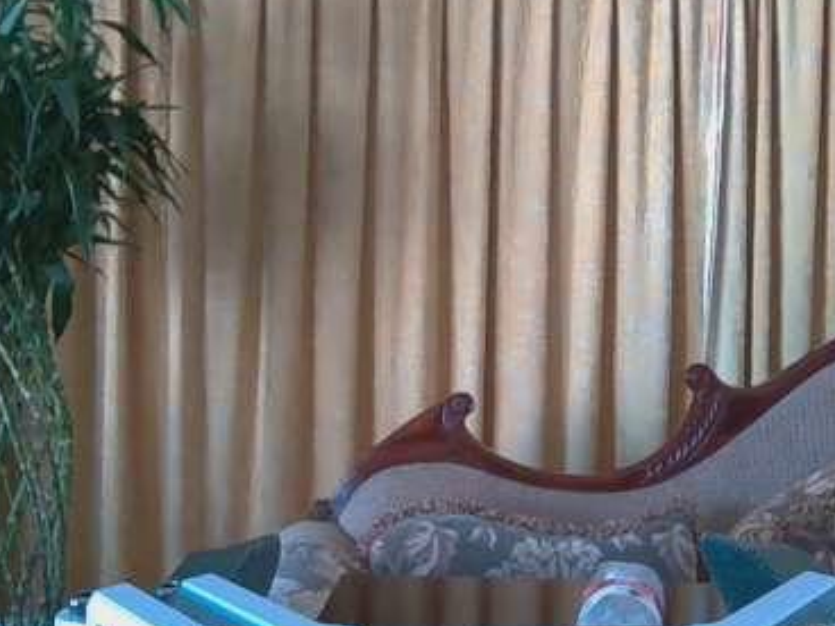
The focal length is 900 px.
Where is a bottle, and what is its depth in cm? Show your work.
Position in the image: (622, 595)
Opposite edges: (584, 595), (663, 595)
Apparent span = 663 - 584 = 79 px
Real span: about 6.4 cm
Distance = focal length * real span / apparent span = 900 * 6.4 / 79 = 72.9 cm
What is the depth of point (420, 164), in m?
2.603
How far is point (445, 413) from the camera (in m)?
2.078
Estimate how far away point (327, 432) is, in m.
2.645
